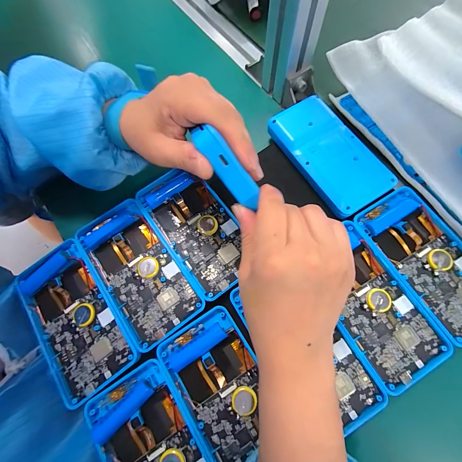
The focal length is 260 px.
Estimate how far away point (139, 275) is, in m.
0.240
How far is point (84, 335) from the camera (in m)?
0.227
